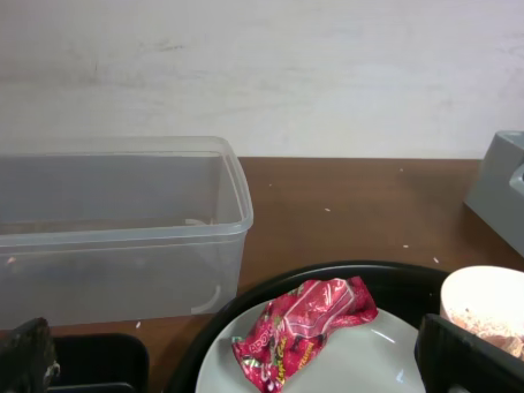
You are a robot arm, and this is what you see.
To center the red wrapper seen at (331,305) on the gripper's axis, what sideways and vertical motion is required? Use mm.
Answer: 70 mm right; 117 mm down
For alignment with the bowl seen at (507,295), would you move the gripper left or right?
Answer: right
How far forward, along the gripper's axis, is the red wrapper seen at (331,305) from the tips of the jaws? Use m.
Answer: ~0.145 m
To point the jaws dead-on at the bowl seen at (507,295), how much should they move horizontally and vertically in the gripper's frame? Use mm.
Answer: 223 mm right; 129 mm down
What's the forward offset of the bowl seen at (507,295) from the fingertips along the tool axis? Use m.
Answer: ~0.171 m
